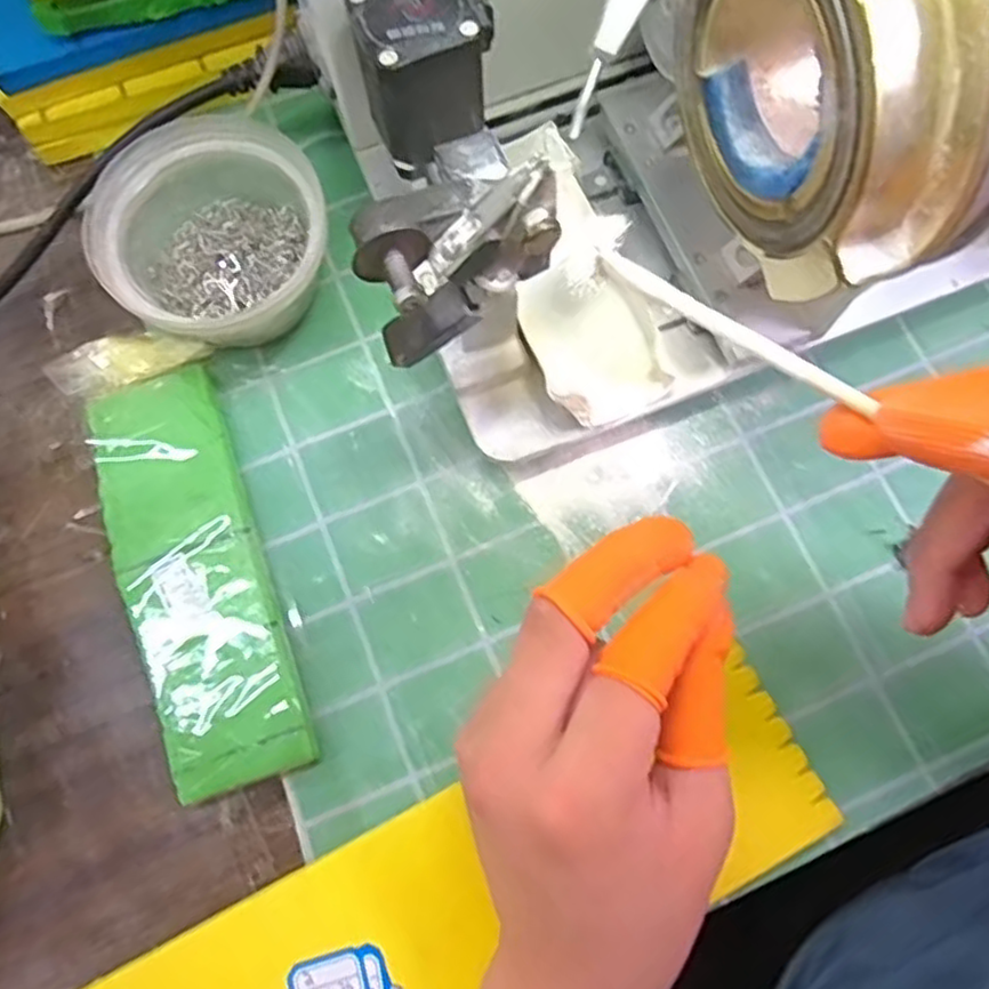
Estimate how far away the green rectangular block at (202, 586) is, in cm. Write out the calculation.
Edges: (137, 384), (252, 782)
Actual span ≈ 17.6 cm
Span in the image = √((252 − 137)² + (782 − 384)²) = 414 px
Focal length ≈ 740 px
Depth = focal length × actual span ÷ span in the image = 740 × 17.6 ÷ 414 = 31.5 cm
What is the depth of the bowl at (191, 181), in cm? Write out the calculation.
Edges: (81, 229), (327, 229)
Actual span ≈ 11.2 cm
Span in the image = 327 − 81 = 246 px
Depth = focal length × actual span ÷ span in the image = 740 × 11.2 ÷ 246 = 33.7 cm
